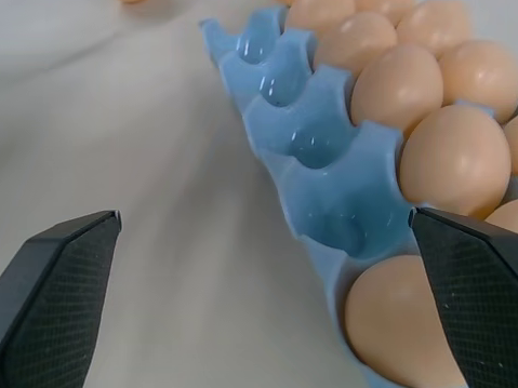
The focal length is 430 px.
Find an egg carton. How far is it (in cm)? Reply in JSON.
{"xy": [332, 168], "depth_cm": 16.8}
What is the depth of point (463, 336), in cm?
8.1
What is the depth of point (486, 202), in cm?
14.7
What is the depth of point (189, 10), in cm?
33.1
